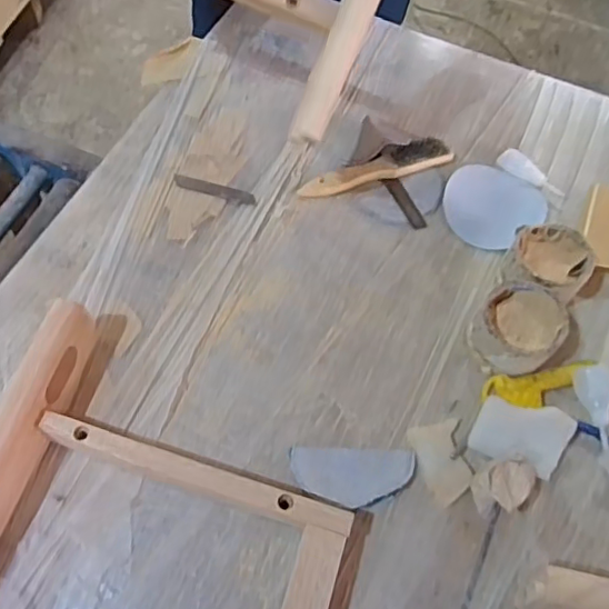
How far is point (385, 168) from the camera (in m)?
0.76
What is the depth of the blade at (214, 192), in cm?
75.5
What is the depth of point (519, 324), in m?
0.62
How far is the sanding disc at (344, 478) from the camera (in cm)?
59.8
